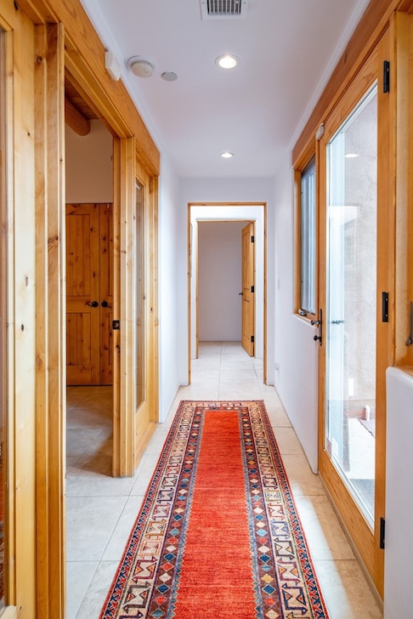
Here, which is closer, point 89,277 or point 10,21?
point 10,21

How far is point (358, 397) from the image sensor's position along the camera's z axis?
1.71 metres

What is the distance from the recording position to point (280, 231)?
3.61m

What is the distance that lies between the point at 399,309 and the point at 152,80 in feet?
6.01

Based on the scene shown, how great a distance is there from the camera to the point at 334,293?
204cm

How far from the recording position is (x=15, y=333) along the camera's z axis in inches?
45.6

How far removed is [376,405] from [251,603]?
88 centimetres

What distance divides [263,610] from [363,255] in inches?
57.2

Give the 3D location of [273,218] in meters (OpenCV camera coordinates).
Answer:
(0.76, -1.05, 4.02)

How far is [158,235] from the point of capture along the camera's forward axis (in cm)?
308

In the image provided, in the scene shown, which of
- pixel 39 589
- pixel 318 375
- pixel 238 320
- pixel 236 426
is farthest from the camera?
pixel 238 320

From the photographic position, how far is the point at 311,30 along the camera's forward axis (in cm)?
154

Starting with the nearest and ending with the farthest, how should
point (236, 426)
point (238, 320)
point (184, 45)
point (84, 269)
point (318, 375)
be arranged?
1. point (184, 45)
2. point (318, 375)
3. point (236, 426)
4. point (84, 269)
5. point (238, 320)

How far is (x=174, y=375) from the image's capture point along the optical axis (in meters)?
3.93

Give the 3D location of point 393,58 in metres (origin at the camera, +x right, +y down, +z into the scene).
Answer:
(0.64, -0.86, 1.15)

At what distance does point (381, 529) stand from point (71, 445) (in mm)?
2269

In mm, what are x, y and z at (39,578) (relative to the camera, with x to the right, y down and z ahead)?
(-555, 895, 1337)

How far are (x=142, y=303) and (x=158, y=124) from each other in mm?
1364

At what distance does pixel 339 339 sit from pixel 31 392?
1.49 m

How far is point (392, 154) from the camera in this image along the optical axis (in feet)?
3.90

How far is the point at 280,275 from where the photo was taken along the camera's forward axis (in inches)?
143

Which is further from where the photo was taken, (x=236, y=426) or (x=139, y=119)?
(x=236, y=426)

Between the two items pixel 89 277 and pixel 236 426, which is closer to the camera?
pixel 236 426
